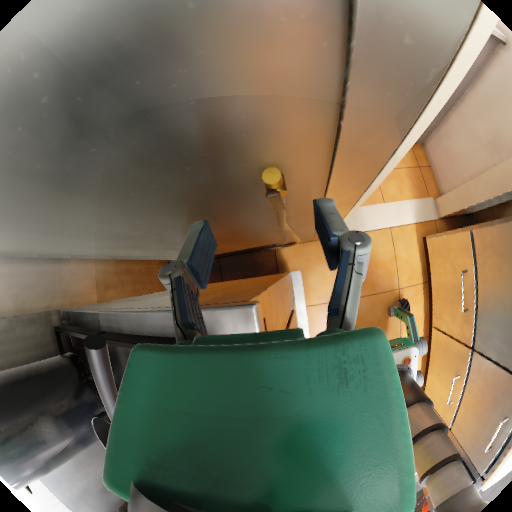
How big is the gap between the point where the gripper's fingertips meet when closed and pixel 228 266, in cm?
109.0

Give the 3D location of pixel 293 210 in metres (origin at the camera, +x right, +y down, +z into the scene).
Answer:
(0.089, -0.108, 0.475)

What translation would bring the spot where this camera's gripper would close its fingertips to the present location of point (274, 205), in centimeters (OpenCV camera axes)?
(1.9, -4.6, 11.6)

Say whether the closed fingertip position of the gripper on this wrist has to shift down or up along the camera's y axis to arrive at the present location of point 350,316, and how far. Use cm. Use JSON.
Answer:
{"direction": "down", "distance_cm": 3.6}

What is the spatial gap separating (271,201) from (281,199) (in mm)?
12

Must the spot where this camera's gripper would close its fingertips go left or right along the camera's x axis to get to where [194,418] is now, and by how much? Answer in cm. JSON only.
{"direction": "left", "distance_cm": 1.7}

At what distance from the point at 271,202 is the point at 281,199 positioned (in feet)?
0.040

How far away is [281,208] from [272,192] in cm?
5.4

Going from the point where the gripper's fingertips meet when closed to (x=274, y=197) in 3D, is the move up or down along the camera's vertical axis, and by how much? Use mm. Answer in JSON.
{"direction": "up", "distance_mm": 47}

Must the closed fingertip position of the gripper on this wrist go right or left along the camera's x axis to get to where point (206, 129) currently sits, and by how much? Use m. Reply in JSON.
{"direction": "left", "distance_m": 0.046}

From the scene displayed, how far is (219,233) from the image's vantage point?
0.612 meters

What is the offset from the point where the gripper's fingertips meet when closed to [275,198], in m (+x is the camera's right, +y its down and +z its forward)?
(0.017, -0.047, 0.090)

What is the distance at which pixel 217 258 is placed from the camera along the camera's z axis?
1220mm

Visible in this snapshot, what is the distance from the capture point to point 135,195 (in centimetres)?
24.1

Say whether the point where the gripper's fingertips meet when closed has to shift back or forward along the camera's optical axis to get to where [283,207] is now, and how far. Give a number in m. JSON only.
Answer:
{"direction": "forward", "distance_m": 0.131}

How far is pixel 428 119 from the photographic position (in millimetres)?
116

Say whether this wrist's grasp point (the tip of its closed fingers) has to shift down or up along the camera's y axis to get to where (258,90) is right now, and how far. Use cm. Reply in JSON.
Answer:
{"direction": "up", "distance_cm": 10.2}

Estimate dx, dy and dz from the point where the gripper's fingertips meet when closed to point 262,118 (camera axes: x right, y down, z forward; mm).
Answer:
(2, -101, 21)

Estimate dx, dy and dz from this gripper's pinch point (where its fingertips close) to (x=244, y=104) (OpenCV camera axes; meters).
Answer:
(-0.012, -0.100, 0.000)

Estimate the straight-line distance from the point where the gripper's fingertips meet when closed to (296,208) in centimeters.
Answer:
35.8
